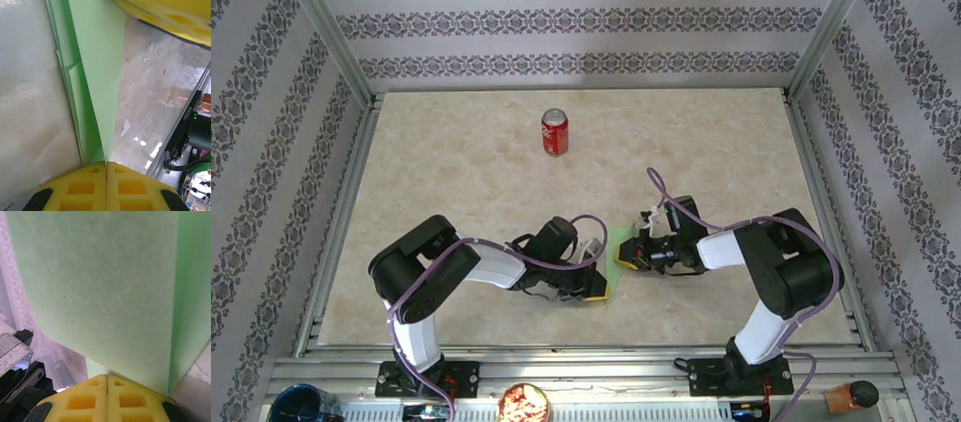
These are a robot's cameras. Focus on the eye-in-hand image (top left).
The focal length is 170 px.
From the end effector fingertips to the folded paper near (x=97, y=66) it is 5.7 cm.
